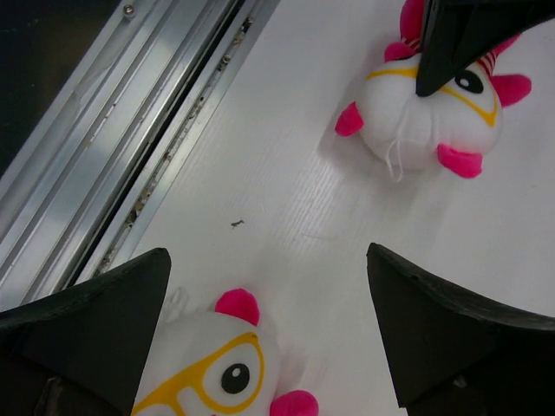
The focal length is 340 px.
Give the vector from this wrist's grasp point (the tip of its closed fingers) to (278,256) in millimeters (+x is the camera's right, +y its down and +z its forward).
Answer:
(5, 24, 175)

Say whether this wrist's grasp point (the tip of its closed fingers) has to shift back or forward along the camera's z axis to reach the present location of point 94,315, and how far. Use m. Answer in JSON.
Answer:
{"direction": "back", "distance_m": 0.060}

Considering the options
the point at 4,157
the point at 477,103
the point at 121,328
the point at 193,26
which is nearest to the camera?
the point at 121,328

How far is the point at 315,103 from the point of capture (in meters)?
0.349

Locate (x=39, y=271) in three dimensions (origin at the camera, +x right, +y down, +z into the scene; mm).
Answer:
(-208, 53, 295)

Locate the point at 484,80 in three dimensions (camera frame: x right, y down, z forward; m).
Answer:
(0.170, -0.108, 0.282)

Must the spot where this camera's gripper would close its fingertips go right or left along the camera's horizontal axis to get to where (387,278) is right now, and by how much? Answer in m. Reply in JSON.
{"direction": "right", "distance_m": 0.044}

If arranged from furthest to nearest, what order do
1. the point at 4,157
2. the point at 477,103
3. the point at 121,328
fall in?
1. the point at 4,157
2. the point at 477,103
3. the point at 121,328

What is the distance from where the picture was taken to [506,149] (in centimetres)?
37.1

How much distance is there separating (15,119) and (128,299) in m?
0.297

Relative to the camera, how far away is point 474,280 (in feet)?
1.137

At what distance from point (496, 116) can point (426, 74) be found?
0.067 meters

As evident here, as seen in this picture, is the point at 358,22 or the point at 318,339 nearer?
the point at 318,339

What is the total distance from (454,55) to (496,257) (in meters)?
0.212

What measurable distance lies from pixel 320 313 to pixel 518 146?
0.284m

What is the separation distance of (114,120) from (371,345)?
32.3 centimetres

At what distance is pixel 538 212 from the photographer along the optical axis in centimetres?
36.6

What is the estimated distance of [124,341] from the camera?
10.6 cm

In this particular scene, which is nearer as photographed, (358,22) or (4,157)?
(4,157)

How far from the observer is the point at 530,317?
0.073 m

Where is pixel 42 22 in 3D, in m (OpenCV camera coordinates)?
(-0.226, -0.178, 0.323)

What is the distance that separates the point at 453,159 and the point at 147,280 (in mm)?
249

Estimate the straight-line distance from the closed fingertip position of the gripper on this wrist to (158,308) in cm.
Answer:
4.9

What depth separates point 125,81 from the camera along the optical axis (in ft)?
1.069

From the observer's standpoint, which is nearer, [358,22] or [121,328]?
[121,328]

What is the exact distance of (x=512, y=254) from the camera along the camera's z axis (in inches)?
14.01

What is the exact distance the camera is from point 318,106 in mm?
349
